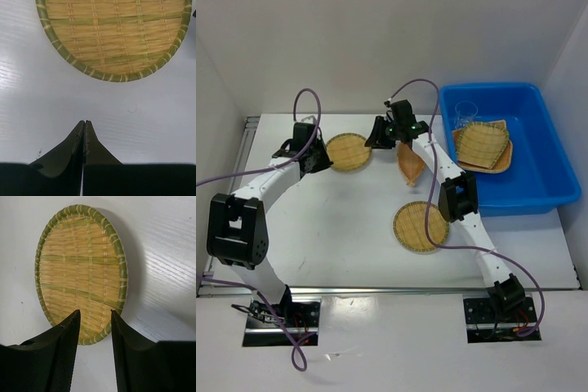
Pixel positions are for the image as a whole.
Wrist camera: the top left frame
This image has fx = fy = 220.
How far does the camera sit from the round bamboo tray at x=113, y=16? That's 24.5 centimetres.
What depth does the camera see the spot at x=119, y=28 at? Around 24.9 centimetres.
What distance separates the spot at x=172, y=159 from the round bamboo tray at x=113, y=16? That's roughly 20.5 centimetres.
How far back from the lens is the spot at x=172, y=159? I'd say 30.7 centimetres.
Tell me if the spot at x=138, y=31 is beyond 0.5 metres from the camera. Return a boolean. false
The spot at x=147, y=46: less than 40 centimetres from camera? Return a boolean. true
